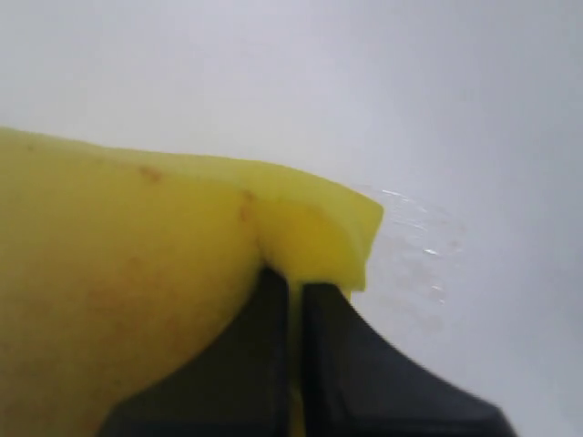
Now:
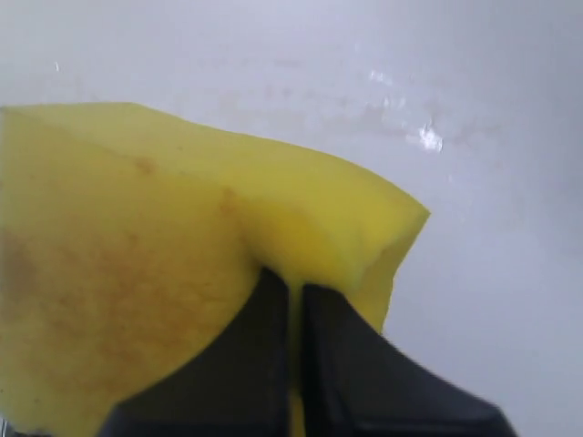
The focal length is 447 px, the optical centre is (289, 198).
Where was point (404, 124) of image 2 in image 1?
hidden
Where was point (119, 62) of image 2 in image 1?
out of view
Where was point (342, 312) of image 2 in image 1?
on the gripper
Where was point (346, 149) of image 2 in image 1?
hidden
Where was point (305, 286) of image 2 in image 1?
on the gripper
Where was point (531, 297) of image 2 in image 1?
out of view
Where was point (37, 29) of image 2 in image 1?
out of view
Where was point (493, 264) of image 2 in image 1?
out of view
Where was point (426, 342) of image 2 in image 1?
out of view
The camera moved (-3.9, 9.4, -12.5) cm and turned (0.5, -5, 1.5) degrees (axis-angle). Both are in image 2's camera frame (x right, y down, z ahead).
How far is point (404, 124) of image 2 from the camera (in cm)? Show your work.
Match in image 1: hidden, so can't triangulate
Estimated depth ≈ 28.5 cm
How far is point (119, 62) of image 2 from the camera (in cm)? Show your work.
Match in image 1: out of view, so can't triangulate
Estimated depth ≈ 26.6 cm
